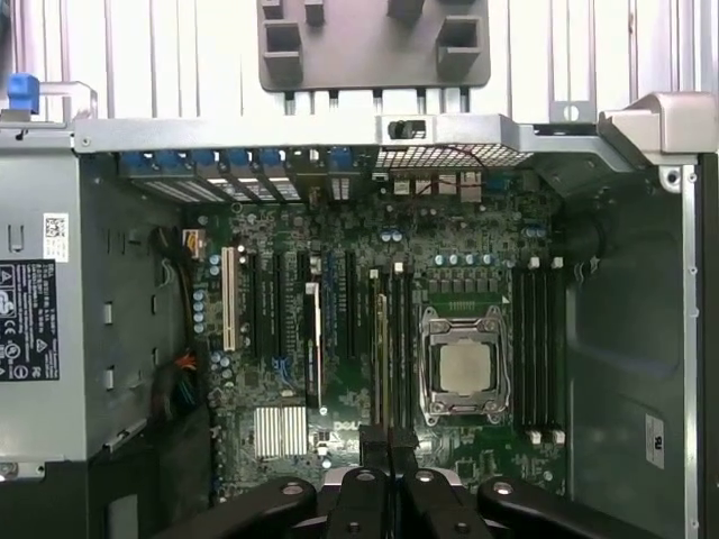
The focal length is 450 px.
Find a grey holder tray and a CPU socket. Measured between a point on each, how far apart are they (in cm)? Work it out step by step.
Grey holder tray: pixel (318, 44), depth ~ 39.4 cm
CPU socket: pixel (463, 350), depth ~ 37.8 cm
Gap in the image plane ~ 29.7 cm
Depth gap = 39.4 - 37.8 = 1.6 cm
Total distance = sqrt(gap in the image plane**2 + depth gap**2) = sqrt(29.7**2 + 1.6**2) = 29.7 cm
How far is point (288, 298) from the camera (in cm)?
37.9
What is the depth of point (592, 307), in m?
0.352
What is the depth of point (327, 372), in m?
0.382
